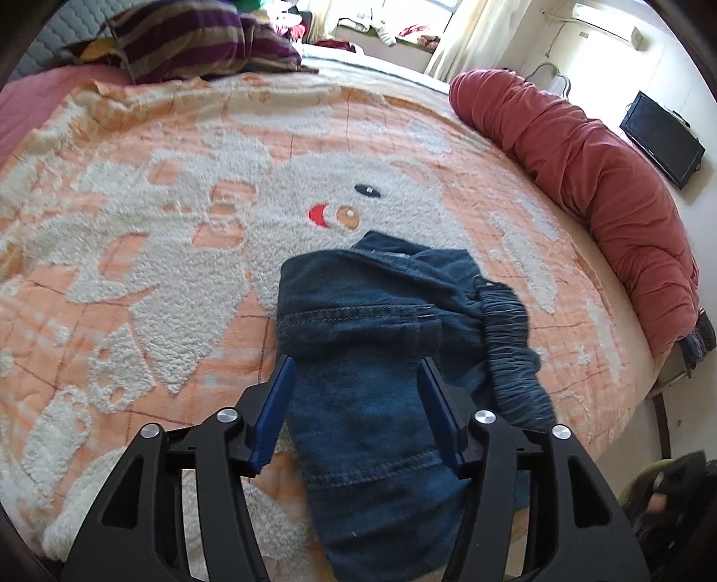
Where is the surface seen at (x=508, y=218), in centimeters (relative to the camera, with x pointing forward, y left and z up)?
(39.5, -25.3, 12.7)

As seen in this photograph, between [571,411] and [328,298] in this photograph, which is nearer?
[328,298]

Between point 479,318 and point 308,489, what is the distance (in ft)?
0.461

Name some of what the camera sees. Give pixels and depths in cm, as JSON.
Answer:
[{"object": "blanket", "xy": [148, 250], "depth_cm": 18.5}]

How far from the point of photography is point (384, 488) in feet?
0.336

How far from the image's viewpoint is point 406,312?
0.514ft

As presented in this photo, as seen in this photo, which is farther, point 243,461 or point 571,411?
point 571,411

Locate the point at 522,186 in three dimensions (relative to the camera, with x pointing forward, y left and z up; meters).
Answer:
(0.529, -0.393, 0.258)

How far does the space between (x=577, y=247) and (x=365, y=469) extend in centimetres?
61.8

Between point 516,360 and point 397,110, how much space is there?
2.040ft

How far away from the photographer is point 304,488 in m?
0.123

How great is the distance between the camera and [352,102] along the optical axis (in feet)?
1.602

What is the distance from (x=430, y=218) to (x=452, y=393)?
26.8 centimetres

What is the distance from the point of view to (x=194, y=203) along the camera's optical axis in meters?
0.228

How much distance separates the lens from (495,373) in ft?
0.459

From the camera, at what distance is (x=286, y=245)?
8.93 inches

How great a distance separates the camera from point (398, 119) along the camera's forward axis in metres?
0.512

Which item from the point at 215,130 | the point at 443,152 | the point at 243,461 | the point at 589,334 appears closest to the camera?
the point at 243,461
